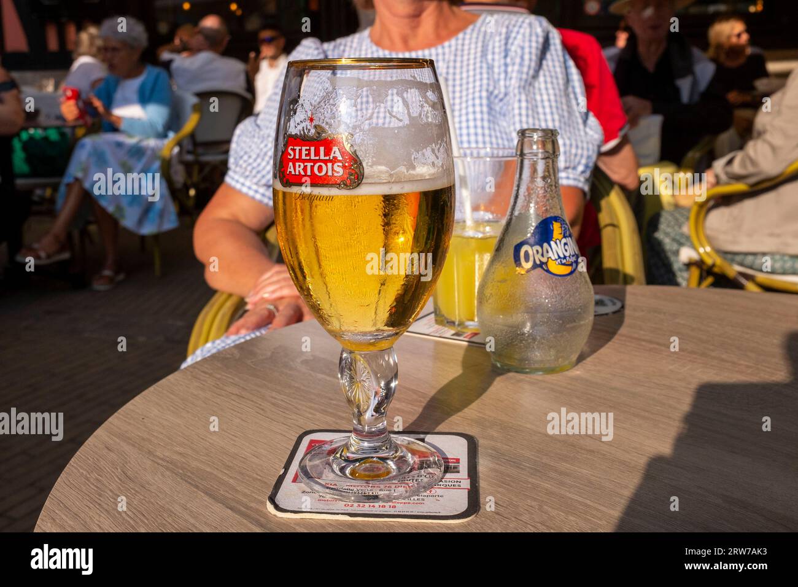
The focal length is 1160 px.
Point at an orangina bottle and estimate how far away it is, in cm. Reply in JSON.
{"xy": [536, 272], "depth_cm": 69.1}
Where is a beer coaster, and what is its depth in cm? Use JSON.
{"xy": [415, 509], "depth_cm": 55.4}
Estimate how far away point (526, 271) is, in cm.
69.2
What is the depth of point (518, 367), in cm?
71.2
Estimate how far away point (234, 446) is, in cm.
61.6
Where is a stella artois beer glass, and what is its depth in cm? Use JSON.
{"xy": [366, 247], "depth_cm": 55.4}
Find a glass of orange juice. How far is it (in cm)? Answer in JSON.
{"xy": [472, 233], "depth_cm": 82.7}
